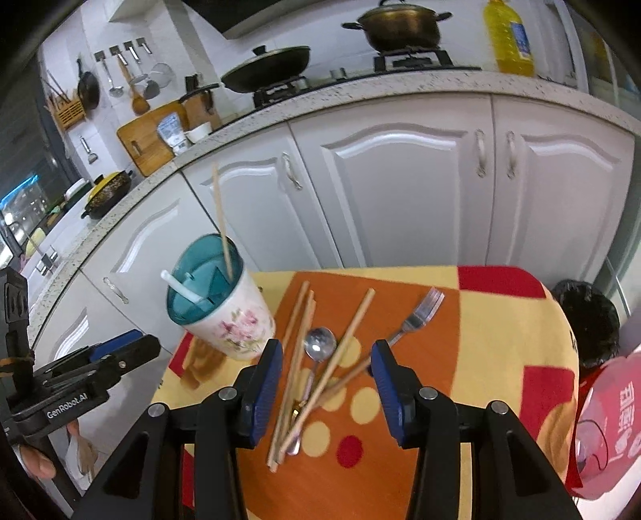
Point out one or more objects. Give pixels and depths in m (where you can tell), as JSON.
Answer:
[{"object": "red bag", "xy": [609, 424]}, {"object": "metal spoon", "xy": [319, 343], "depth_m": 0.288}, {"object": "teal divided insert", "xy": [218, 296]}, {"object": "dark bin", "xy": [589, 320]}, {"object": "fork", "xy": [421, 315], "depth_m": 0.284}, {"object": "white spoon", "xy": [180, 288], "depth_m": 0.295}]

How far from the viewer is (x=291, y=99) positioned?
0.409 metres

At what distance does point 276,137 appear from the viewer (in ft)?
1.676

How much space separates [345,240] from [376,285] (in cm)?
39.1

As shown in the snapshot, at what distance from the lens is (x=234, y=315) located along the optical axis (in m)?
0.264

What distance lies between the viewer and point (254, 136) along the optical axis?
522 millimetres

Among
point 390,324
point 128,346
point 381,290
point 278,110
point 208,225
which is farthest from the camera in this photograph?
point 208,225

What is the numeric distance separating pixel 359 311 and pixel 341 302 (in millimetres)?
36

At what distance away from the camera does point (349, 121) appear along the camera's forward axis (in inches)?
17.10

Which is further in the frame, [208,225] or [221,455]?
[208,225]

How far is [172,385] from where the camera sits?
0.335 m

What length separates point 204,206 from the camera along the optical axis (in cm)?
79.0

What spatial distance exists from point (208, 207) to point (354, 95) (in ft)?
2.082

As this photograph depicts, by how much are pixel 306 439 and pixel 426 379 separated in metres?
0.144

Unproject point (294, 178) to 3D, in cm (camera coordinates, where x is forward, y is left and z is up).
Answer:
(58.5, 7.3, 26.9)

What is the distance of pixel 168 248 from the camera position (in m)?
0.686

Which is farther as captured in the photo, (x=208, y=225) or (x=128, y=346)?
(x=208, y=225)

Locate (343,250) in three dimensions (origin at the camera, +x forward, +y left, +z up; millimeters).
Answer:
(753, -63, 102)
